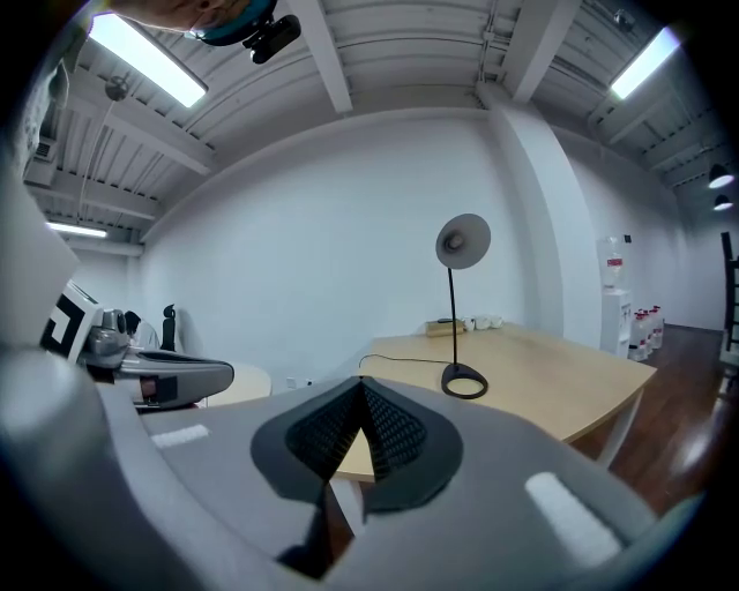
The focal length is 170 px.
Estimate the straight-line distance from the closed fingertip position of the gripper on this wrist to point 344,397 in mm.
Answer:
20

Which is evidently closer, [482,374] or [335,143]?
[482,374]

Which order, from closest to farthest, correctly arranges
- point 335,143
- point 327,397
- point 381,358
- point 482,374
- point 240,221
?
point 327,397 < point 482,374 < point 381,358 < point 335,143 < point 240,221

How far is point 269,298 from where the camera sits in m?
1.351

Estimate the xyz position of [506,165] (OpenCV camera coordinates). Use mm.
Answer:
(1177, -1063, 1033)

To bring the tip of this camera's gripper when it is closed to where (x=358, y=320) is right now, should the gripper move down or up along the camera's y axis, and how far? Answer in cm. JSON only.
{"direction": "down", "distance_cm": 15.2}

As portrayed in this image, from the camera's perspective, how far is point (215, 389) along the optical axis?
11.4 cm

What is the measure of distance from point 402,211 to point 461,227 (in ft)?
2.987

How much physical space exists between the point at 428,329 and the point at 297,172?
5.430ft

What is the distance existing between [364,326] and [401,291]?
36.1 cm

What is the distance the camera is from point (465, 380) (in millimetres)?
495

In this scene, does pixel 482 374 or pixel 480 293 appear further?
pixel 480 293

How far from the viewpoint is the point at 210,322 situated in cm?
148.5

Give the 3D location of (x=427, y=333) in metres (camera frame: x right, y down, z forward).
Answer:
(0.401, 0.268, 1.083)

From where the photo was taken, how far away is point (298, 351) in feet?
4.332

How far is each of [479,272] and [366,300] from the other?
83.6 cm

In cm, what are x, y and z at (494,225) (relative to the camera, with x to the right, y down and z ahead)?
(95.5, -49.3, 107.8)

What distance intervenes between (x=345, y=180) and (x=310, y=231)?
49.6 cm

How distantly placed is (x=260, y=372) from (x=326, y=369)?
623 mm

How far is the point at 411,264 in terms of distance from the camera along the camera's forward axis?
1.179 m

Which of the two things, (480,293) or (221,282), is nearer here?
(480,293)

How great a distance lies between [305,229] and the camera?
1.293m

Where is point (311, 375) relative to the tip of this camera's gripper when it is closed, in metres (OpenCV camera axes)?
(-0.442, 0.632, 1.201)

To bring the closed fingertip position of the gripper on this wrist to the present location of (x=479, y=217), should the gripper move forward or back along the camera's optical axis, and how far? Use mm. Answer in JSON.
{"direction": "forward", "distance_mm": 222}

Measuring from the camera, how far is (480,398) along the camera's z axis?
38.7 centimetres

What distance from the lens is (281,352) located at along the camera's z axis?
1.347 meters

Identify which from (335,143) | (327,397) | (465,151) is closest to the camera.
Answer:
(327,397)
